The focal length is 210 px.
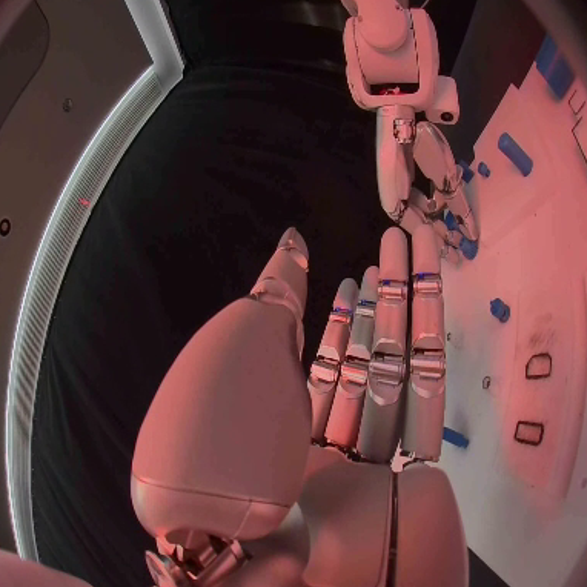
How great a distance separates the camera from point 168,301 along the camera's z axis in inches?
27.01

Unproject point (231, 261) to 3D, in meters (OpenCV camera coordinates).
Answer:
(-0.216, -0.091, 0.709)

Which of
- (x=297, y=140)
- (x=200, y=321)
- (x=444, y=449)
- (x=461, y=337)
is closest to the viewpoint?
(x=444, y=449)

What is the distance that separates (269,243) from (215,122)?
70.6 centimetres

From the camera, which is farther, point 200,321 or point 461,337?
point 200,321

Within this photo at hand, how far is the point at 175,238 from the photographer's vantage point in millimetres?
754

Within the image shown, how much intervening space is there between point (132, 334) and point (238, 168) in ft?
2.288

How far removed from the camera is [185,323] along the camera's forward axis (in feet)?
2.169

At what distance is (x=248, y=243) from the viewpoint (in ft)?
2.369

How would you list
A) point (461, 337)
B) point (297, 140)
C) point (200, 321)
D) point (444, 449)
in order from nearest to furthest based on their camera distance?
point (444, 449) < point (461, 337) < point (200, 321) < point (297, 140)

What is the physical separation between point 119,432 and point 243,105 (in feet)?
4.486

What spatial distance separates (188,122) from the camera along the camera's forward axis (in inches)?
38.09

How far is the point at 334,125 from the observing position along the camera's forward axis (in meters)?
0.849

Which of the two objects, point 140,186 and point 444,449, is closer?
point 444,449

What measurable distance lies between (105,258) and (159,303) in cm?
47.6

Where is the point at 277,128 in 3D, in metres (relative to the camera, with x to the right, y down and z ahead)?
(-0.067, -0.619, 0.867)

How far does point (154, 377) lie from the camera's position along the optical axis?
615 mm

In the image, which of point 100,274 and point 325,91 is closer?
point 100,274

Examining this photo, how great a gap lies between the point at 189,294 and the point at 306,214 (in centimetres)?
47.7

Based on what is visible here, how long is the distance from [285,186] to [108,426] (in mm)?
1060

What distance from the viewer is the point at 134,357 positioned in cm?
63.6

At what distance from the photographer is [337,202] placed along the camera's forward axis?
0.744 metres

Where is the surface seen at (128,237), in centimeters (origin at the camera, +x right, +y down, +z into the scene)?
(-77.5, -23.5, 79.0)
